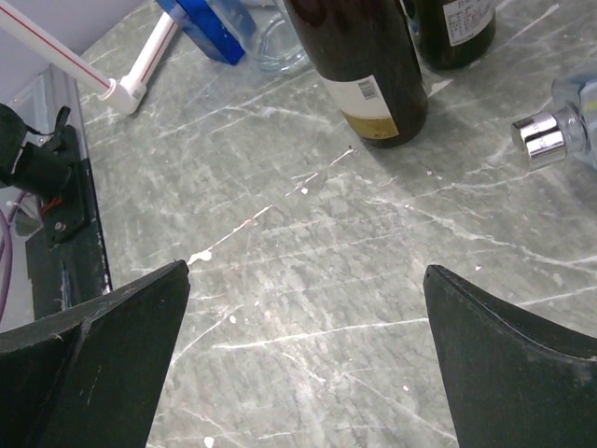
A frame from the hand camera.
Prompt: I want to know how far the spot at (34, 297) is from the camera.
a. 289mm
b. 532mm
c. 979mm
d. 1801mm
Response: b.

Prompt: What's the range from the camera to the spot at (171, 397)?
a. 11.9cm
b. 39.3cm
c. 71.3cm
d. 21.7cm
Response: b.

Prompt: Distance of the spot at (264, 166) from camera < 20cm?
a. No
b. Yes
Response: a.

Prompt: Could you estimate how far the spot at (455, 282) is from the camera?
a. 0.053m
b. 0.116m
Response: b.

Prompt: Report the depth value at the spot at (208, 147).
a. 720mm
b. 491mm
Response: b.

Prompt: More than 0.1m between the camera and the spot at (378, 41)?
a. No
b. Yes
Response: b.

